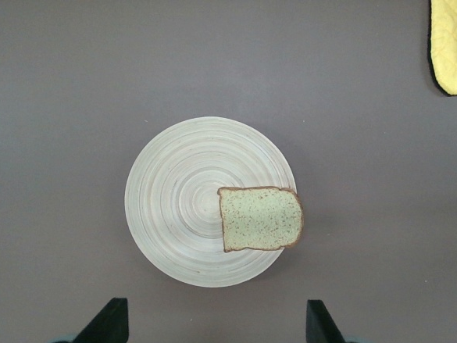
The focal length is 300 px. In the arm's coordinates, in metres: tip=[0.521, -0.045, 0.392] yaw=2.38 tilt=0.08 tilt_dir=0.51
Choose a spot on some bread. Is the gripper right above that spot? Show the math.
Bread: at (262, 218)
Going straight down, the gripper lands at: (236, 192)
Gap right in the image ~ 0.044 m
Gap up in the image ~ -0.044 m
Image right, in the arm's axes = (cos(yaw), sin(yaw)) = (cos(2.38), sin(2.38)) = (-0.724, 0.690)
Image up, in the arm's axes = (-sin(yaw), cos(yaw)) = (-0.690, -0.724)
Move = gap right * image right + gap up * image up = 0.044 * (-0.724, 0.690) + (-0.044) * (-0.690, -0.724) = (-0.001, 0.062) m
New position = tip + move = (0.521, -0.045) + (-0.001, 0.062) = (0.520, 0.017) m
Distance to move = sqrt((-0.001)**2 + 0.062**2) = 0.062 m
Lined up (within 0.02 m)? 0.062 >= 0.02, so no
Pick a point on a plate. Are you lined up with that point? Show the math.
Plate: at (201, 155)
Going straight down, the gripper lands at: (236, 192)
Gap right in the image ~ -0.061 m
Gap up in the image ~ 0.063 m
Image right, in the arm's axes = (cos(yaw), sin(yaw)) = (cos(2.38), sin(2.38)) = (-0.724, 0.690)
Image up, in the arm's axes = (-sin(yaw), cos(yaw)) = (-0.690, -0.724)
Move = gap right * image right + gap up * image up = -0.061 * (-0.724, 0.690) + 0.063 * (-0.690, -0.724) = (0.001, -0.088) m
New position = tip + move = (0.521, -0.045) + (0.001, -0.088) = (0.522, -0.133) m
Distance to move = sqrt(0.001**2 + (-0.088)**2) = 0.088 m
Lined up (within 0.02 m)? 0.088 >= 0.02, so no
